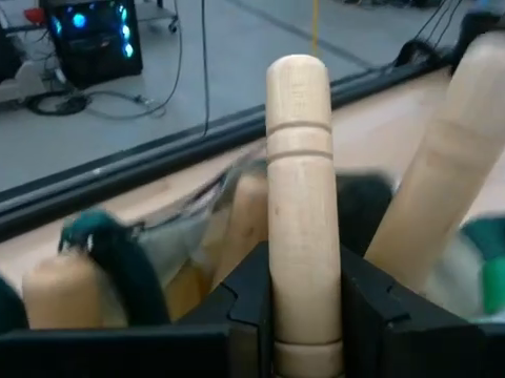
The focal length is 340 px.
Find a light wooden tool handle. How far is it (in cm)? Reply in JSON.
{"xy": [300, 158], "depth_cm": 8.4}
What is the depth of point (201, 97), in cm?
223.2
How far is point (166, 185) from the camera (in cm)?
34.2
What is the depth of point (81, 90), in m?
2.14
